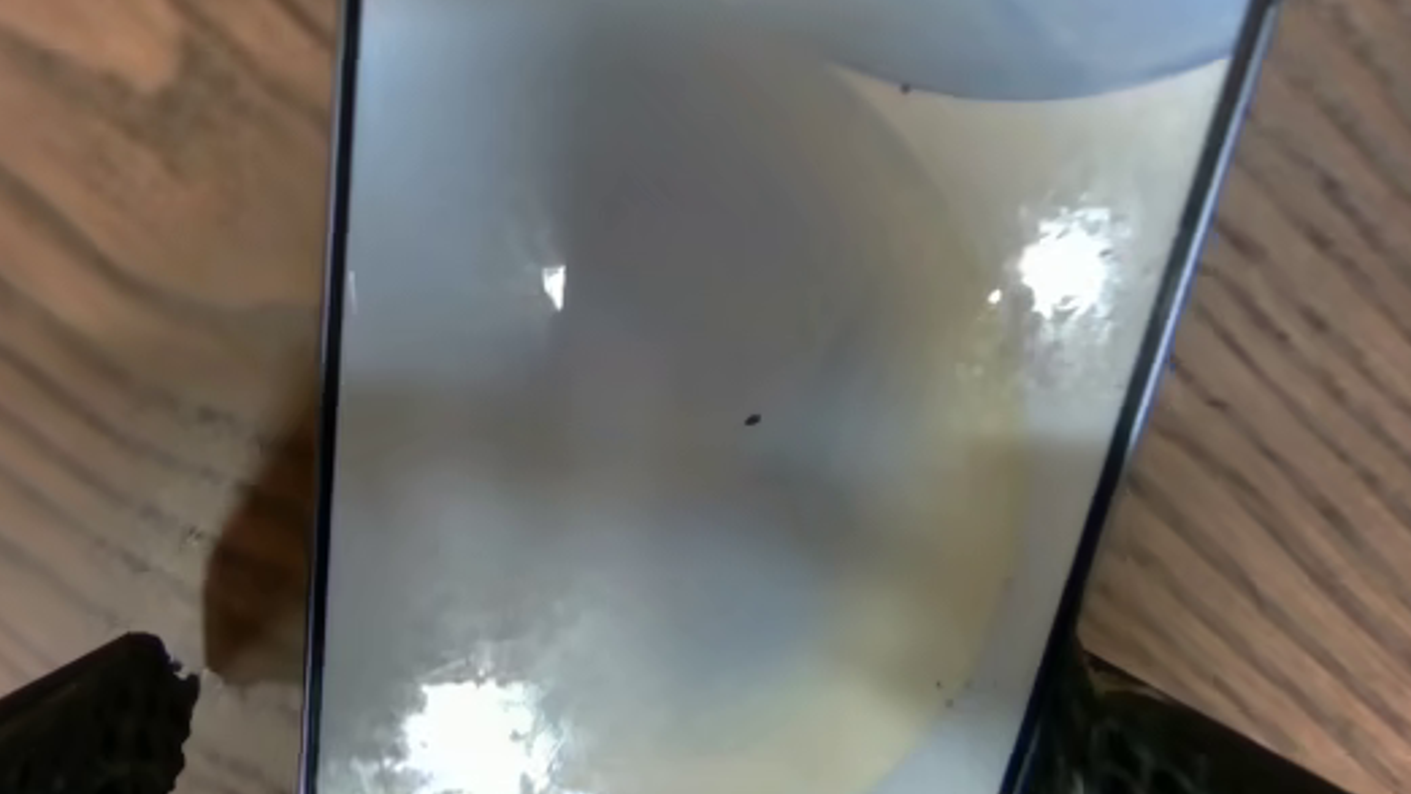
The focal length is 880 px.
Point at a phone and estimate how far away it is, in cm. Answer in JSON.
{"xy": [784, 142], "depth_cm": 7.8}
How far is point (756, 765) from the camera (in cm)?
9.4
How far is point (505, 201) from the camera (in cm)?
8.2
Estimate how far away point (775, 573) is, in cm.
8.7
